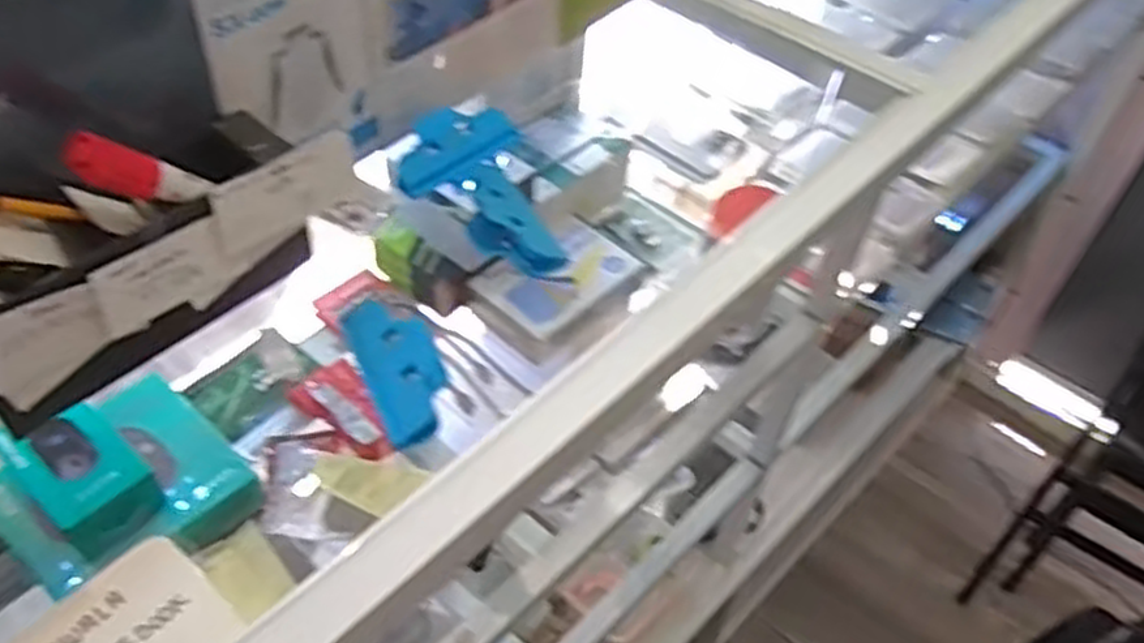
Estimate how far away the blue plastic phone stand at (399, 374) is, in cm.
53.6
